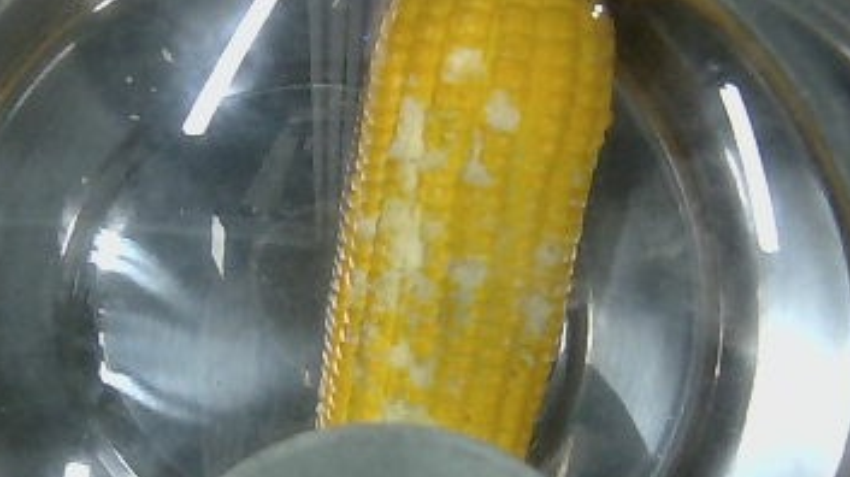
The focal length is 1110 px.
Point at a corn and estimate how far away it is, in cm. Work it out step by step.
Location: (482, 128)
Edge pixels: (351, 179), (582, 226)
Size in the image = sqrt((582 - 351)^2 + (226 - 179)^2) = 236 px
Physical size: about 4.9 cm
Depth = focal length * physical size / size in the image = 1110 * 4.9 / 236 = 23.0 cm
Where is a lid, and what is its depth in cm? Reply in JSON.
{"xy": [1, 309], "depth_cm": 27.4}
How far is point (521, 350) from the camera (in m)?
0.23
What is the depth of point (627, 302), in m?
0.28
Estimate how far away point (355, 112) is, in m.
0.28
